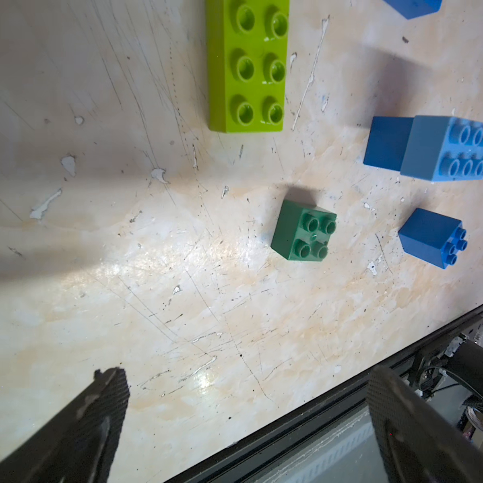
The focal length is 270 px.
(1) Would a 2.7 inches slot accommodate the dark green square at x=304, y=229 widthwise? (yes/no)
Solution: Yes.
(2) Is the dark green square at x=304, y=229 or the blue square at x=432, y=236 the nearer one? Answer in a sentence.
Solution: Between the dark green square at x=304, y=229 and the blue square at x=432, y=236, the one closer to the camera is the dark green square.
